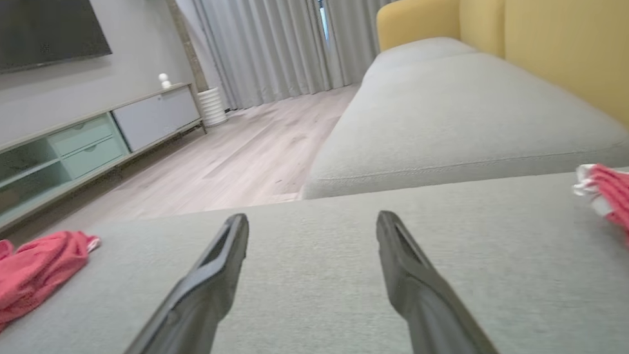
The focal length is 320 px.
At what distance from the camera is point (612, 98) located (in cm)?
57.7

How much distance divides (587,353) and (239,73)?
13.299ft

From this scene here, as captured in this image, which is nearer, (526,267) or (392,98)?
(526,267)

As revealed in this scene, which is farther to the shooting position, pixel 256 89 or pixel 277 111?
pixel 256 89

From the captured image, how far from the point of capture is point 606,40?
0.59 meters

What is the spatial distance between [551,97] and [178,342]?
79.1 cm

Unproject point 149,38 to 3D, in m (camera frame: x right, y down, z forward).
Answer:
(-1.546, -1.300, 3.008)

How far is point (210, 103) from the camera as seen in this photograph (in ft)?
10.68

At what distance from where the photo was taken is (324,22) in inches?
135.69

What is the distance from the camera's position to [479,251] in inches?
9.90

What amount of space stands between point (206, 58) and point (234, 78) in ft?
1.24

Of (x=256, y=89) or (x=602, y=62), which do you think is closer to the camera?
(x=602, y=62)

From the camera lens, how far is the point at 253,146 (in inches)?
88.63

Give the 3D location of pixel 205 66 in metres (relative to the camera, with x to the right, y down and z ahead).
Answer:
(-1.249, -1.263, 3.701)

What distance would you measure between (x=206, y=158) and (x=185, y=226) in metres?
1.89

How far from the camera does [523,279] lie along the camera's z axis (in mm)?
217

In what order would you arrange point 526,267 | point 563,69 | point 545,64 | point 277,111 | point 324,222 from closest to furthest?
1. point 526,267
2. point 324,222
3. point 563,69
4. point 545,64
5. point 277,111

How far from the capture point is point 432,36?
7.945 ft

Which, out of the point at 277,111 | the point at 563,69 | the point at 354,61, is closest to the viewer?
the point at 563,69

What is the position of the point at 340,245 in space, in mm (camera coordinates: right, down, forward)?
(25, 67, 303)

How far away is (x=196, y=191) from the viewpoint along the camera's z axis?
66.31 inches

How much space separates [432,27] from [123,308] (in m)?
2.65

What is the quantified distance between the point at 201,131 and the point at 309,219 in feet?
10.28
